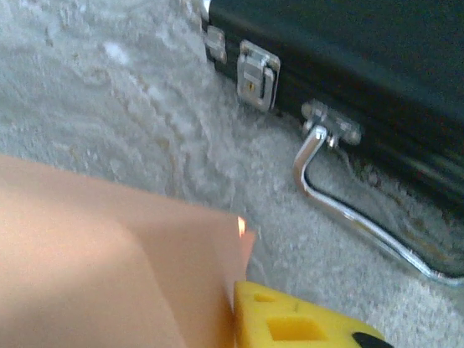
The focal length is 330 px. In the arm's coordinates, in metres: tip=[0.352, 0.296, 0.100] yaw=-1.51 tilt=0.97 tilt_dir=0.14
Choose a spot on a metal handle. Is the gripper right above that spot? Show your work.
Metal handle: pixel (392, 244)
Spot straight below the gripper: (230, 327)
Offset right in the image: about 0.082 m
Offset up in the image: about 0.034 m
Image right, in the arm's axes = (cos(yaw), sin(yaw)) = (cos(-1.51), sin(-1.51)) = (0.061, -0.998)
Image up, in the arm's axes = (-sin(yaw), cos(yaw)) = (0.998, 0.061)
Move = offset right * image right + offset up * image up = 0.082 * (0.061, -0.998) + 0.034 * (0.998, 0.061) = (0.039, -0.080) m
Goal = tip + move = (0.352, 0.296) + (0.039, -0.080) = (0.391, 0.216) m
Length of the move = sqrt(0.039^2 + (-0.080)^2) = 0.089 m
Lined up (within 0.02 m)? 0.089 >= 0.02, so no
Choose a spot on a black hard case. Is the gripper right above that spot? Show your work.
Black hard case: pixel (373, 45)
Spot straight below the gripper: (230, 327)
Offset right in the image: about 0.076 m
Offset up in the image: about 0.111 m
Image right, in the arm's axes = (cos(yaw), sin(yaw)) = (cos(-1.51), sin(-1.51)) = (0.061, -0.998)
Image up, in the arm's axes = (-sin(yaw), cos(yaw)) = (0.998, 0.061)
Move = offset right * image right + offset up * image up = 0.076 * (0.061, -0.998) + 0.111 * (0.998, 0.061) = (0.115, -0.069) m
Goal = tip + move = (0.352, 0.296) + (0.115, -0.069) = (0.467, 0.227) m
Length of the move = sqrt(0.115^2 + (-0.069)^2) = 0.134 m
Lined up (within 0.02 m)? 0.134 >= 0.02, so no
